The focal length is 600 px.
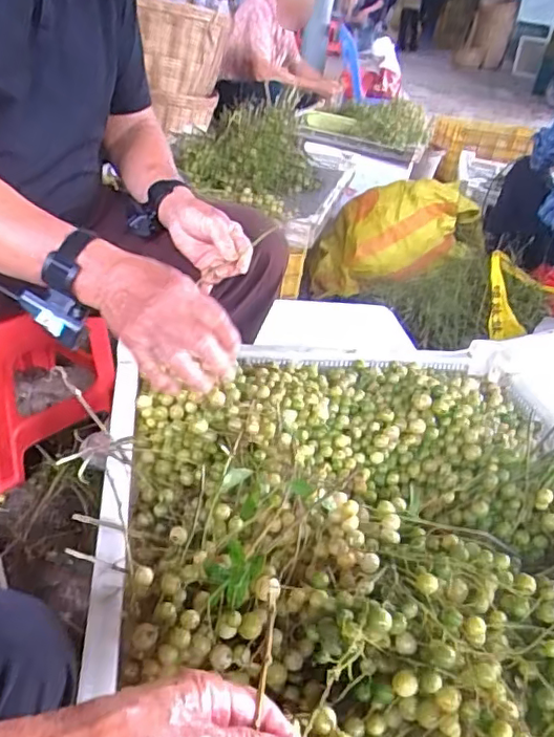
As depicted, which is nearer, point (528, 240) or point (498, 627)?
point (498, 627)

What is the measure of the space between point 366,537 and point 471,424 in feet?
0.806

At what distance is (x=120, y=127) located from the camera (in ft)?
3.113

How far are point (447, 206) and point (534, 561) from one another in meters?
1.388

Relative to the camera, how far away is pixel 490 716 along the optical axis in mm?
383

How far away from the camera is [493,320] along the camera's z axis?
1.483m

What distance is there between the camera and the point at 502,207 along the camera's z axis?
2147 mm

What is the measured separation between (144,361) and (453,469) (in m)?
0.365

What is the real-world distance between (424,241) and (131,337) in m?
1.375

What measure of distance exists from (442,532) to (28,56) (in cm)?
72.9

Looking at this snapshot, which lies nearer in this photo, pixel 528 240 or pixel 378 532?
pixel 378 532

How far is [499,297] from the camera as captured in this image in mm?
1487

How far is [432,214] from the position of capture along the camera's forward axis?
5.776ft

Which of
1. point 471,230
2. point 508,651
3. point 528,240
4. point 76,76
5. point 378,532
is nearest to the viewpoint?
point 508,651

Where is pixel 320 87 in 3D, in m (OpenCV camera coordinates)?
(0.187, -1.205, 2.586)

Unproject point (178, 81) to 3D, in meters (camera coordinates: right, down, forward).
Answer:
(-0.323, -0.947, 1.992)

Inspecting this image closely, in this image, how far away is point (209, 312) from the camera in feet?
1.859

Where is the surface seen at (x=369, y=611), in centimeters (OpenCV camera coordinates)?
(6.7, 17.6, 43.1)

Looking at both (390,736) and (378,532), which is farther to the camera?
(378,532)

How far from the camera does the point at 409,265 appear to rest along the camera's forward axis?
1.756 m

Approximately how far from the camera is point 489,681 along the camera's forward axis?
39.2 centimetres

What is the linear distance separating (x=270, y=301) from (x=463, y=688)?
663mm

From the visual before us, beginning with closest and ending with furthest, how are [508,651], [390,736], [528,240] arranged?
1. [390,736]
2. [508,651]
3. [528,240]
